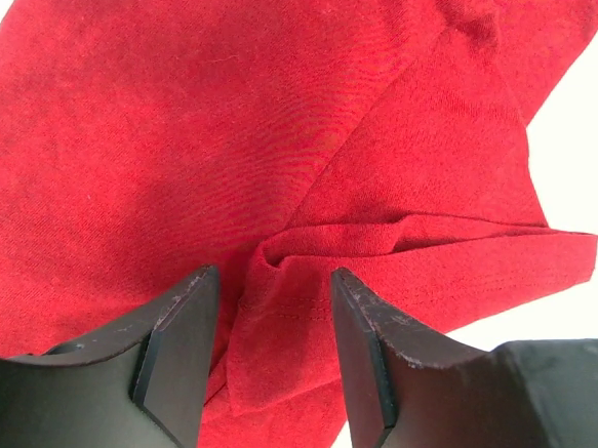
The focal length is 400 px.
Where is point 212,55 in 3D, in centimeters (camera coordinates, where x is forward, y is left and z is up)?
(13.9, 3.0, 5.9)

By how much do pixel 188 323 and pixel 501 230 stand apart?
0.498 ft

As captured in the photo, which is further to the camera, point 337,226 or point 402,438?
point 337,226

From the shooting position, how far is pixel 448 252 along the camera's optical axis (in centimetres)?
17.5

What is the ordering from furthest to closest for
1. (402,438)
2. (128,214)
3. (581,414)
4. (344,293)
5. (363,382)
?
(128,214)
(344,293)
(363,382)
(402,438)
(581,414)

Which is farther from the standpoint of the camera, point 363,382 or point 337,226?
point 337,226

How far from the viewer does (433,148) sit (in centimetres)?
17.1

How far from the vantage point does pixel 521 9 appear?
0.168 m

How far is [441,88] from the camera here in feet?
0.539

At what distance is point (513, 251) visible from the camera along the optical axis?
18.8 centimetres

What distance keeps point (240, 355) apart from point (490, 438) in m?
0.126

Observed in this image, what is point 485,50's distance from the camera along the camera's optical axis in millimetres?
161

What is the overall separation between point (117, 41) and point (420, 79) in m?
0.112

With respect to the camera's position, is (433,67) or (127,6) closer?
(127,6)

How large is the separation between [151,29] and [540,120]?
175 millimetres

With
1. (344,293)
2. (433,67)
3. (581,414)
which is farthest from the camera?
(433,67)

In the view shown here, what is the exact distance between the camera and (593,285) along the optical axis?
0.221m

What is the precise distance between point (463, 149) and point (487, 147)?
1.2 cm

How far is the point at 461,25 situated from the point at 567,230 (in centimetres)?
12.4

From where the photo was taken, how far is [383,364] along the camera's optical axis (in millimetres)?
72

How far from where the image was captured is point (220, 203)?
14.9 centimetres

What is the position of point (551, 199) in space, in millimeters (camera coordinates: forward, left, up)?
(203, -127, 12)

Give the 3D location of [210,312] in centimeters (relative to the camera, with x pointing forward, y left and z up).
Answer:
(13.5, 3.0, -3.0)
